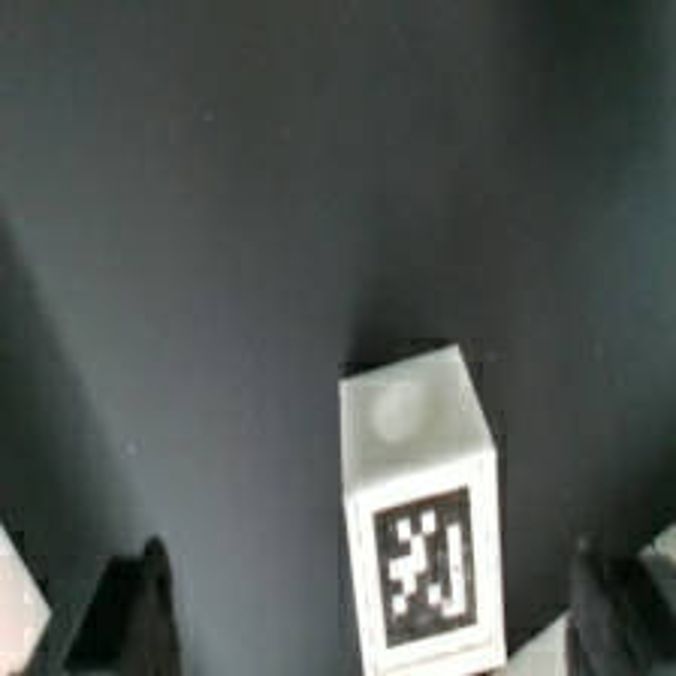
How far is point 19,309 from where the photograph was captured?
4.60 inches

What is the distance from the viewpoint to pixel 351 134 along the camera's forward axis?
11.0 centimetres

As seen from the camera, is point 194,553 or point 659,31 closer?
point 659,31

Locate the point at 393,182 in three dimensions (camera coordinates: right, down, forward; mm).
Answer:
(12, -20, 112)

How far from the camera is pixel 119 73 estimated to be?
0.349 ft

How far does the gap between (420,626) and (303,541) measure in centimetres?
4.1

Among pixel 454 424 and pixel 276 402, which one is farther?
pixel 276 402

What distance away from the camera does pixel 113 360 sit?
4.72 inches

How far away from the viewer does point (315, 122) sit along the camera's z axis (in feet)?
0.358

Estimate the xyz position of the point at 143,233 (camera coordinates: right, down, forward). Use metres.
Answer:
(-0.047, -0.013, 0.114)

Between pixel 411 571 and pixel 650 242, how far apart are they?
75mm

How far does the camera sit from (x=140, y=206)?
0.112 metres

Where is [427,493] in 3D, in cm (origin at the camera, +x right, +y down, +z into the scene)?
(1.7, 1.8, 9.4)

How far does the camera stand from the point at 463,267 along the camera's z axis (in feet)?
0.382

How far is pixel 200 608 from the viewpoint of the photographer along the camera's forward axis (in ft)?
0.444

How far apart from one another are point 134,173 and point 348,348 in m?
0.056

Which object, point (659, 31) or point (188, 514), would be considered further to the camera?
point (188, 514)

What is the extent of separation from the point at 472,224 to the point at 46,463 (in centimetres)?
11.4

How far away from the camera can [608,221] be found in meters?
0.115

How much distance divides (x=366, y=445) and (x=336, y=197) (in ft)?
0.112
